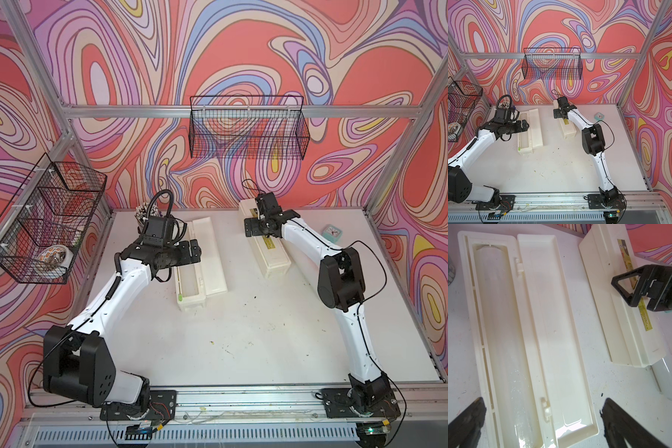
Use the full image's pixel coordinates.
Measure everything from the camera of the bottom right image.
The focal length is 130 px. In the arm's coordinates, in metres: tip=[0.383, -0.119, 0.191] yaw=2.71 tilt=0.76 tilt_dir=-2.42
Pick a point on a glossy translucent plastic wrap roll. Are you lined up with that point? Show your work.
Glossy translucent plastic wrap roll: at (498, 320)
Spot straight below the gripper: (518, 384)
Error right in the image ≈ -0.034 m
Error up in the image ≈ 0.088 m
Image right, in the arm's axes = (cos(yaw), sin(yaw)) = (cos(2.71), sin(2.71)) = (-0.908, 0.418)
Image up, in the arm's axes = (-sin(yaw), cos(yaw)) = (-0.418, -0.908)
Move = error right · image right + error up · image up = -0.034 · (-0.908, 0.418) + 0.088 · (-0.418, -0.908) = (-0.006, -0.094) m
Goal = tip + move = (0.383, -0.119) + (-0.006, -0.094) = (0.377, -0.213) m
Distance to move = √((-0.006)² + (-0.094)²) = 0.094 m
Lined up (within 0.02 m)? 0.094 ≥ 0.02, so no
